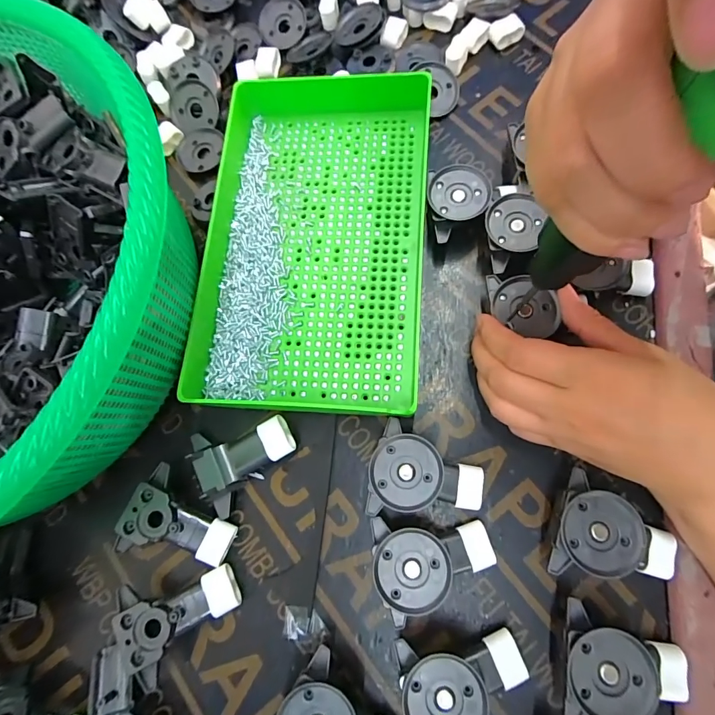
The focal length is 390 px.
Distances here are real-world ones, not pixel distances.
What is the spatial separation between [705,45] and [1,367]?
36.0 centimetres

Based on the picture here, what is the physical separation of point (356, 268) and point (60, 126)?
0.201m

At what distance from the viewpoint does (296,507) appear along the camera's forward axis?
0.830 feet

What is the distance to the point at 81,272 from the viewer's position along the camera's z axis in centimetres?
28.4

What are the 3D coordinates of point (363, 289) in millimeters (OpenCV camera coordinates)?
(5, -47, 272)

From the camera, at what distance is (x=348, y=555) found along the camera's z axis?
241mm

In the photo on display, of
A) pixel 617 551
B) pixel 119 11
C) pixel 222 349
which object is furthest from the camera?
pixel 119 11

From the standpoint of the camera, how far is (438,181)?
0.270m

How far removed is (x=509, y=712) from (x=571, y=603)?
71 millimetres

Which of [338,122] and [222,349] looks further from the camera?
[338,122]

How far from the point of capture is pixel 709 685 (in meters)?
0.187

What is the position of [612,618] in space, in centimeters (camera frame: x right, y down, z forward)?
(14.6, 14.8, 20.8)

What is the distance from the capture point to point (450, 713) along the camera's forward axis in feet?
0.620

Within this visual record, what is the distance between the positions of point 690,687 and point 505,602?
96mm

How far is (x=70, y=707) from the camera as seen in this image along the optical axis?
242mm

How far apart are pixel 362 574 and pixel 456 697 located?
7.7cm

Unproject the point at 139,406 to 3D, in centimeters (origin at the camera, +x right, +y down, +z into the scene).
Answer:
(-13.0, 3.0, 24.0)

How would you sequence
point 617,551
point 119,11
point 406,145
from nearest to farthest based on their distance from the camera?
point 617,551, point 406,145, point 119,11

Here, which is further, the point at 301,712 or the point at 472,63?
the point at 472,63

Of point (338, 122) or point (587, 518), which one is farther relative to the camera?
point (338, 122)

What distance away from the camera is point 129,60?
35.9cm

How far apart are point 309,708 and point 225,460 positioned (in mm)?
142

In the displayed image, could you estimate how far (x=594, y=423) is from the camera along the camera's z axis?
18.5cm
